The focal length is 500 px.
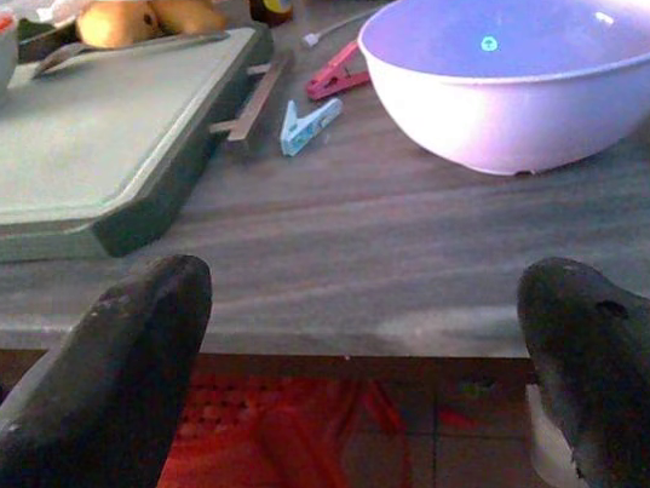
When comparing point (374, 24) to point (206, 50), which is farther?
point (206, 50)

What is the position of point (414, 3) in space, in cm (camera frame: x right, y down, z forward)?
(4.7, -12.5, 25.8)

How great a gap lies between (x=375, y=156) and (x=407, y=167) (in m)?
0.02

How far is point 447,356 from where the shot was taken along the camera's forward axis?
0.17m

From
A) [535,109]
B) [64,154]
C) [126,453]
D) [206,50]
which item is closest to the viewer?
[126,453]

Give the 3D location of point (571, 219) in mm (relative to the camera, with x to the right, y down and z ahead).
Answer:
(99, -10, 197)

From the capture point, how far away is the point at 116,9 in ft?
1.47

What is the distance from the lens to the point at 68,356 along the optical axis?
0.06m

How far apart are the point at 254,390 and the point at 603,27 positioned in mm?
376

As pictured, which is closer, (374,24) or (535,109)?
(535,109)

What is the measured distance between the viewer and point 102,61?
42.8cm

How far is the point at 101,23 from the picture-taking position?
0.46 m

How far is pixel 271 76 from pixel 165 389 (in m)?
0.30

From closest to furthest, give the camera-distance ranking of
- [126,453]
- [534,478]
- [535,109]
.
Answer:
[126,453] → [535,109] → [534,478]

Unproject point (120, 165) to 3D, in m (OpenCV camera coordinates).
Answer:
(-0.108, -0.041, 0.264)

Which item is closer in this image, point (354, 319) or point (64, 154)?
point (354, 319)

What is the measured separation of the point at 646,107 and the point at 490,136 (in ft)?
0.19

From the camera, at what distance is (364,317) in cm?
18.1

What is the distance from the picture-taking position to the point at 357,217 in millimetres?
227

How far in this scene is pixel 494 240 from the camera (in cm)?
19.7

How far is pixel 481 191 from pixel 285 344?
110 mm

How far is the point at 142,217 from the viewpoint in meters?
0.23

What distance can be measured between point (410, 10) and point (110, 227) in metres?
0.18
